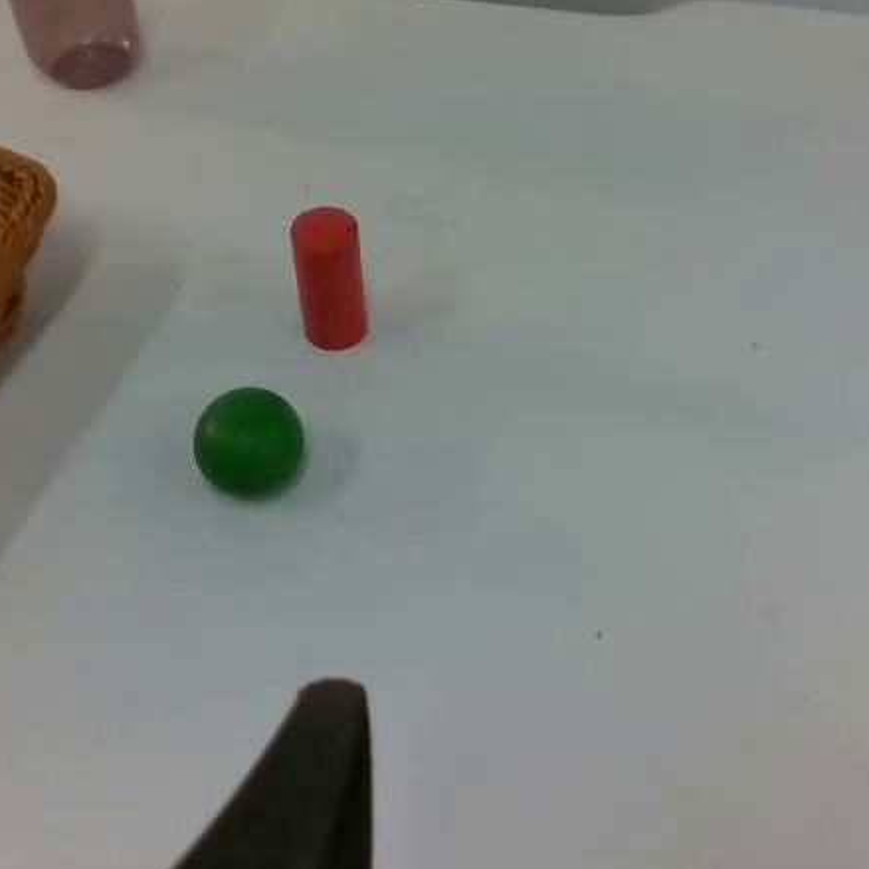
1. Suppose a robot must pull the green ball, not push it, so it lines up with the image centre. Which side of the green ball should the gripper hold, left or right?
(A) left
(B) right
B
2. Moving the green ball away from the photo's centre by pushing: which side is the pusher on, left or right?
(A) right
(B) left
A
